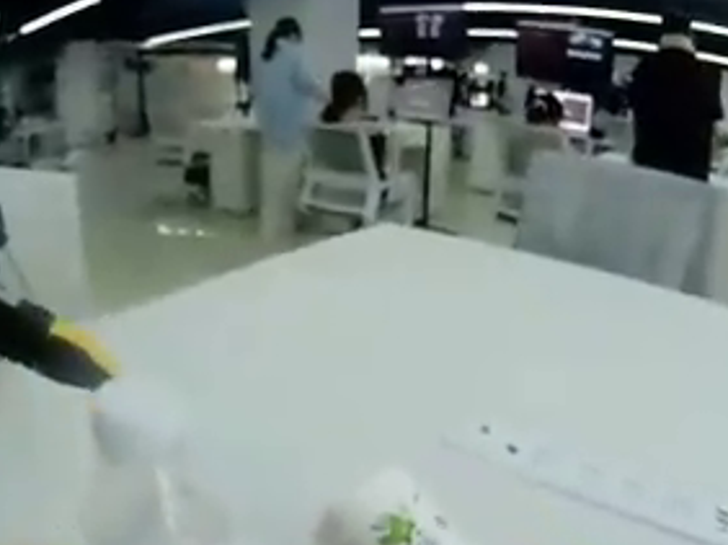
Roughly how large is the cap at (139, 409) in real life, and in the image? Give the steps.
True size ≈ 2.9 cm
Edge pixels: (139, 378), (139, 461)
Size in pixels = 461 - 378 = 83 px
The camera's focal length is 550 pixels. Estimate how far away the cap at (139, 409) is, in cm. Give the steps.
Distance = focal length × true size / size in pixels = 550 × 2.9 / 83 = 19.2 cm
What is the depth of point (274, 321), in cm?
67.2
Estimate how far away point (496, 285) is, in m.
0.778
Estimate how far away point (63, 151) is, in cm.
454.8
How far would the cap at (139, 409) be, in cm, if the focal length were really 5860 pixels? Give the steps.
Distance = focal length × true size / size in pixels = 5860 × 2.9 / 83 = 204.7 cm
